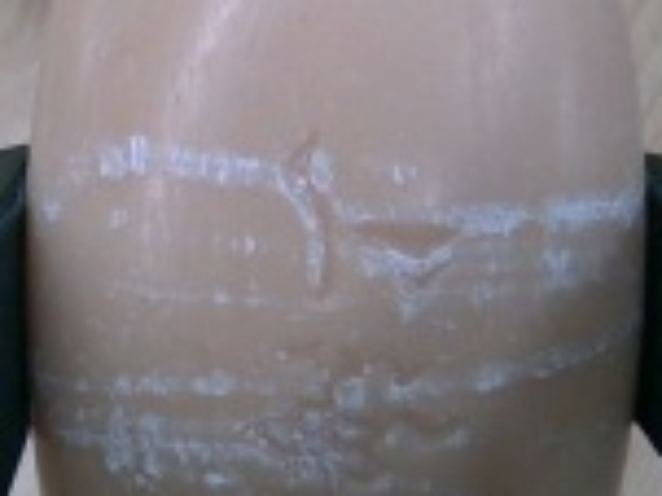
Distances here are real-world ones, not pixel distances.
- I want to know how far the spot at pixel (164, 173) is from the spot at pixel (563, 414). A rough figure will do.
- 4 cm
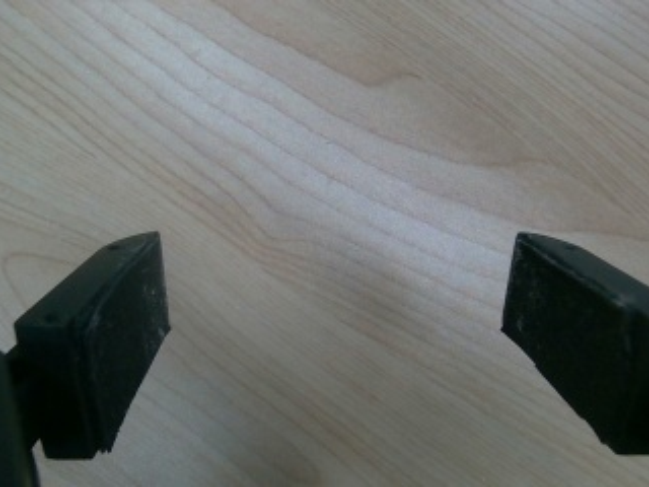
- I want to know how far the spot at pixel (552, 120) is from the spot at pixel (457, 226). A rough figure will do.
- 5 cm
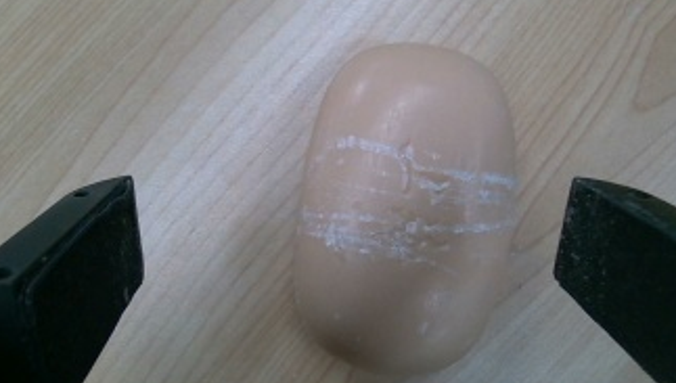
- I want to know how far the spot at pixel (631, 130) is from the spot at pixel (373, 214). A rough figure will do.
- 9 cm
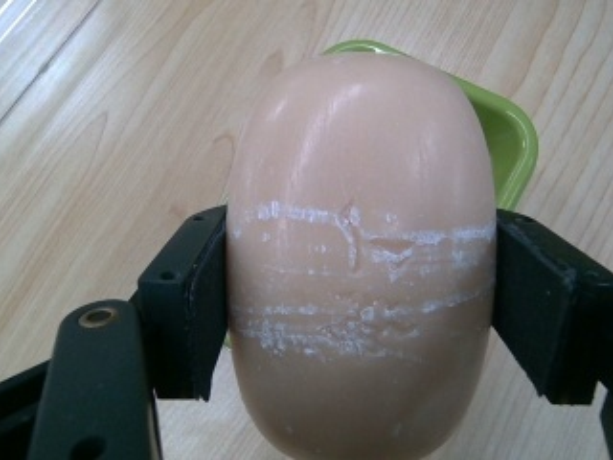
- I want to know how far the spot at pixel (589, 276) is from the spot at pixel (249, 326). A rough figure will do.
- 6 cm
